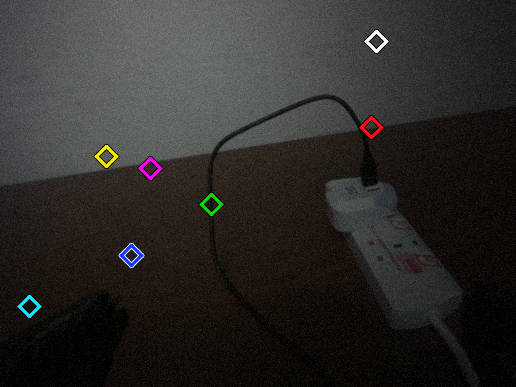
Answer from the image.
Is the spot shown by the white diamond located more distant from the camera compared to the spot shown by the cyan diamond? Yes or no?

Yes

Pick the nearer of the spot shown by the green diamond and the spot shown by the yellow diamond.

The spot shown by the green diamond

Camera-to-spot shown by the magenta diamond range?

Around 591 millimeters

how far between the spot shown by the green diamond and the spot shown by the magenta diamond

Around 192 millimeters

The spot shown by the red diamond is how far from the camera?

Around 614 millimeters

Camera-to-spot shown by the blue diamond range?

Around 399 millimeters

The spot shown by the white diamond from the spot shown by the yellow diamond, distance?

Around 481 millimeters

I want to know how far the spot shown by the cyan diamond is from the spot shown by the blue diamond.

Around 102 millimeters

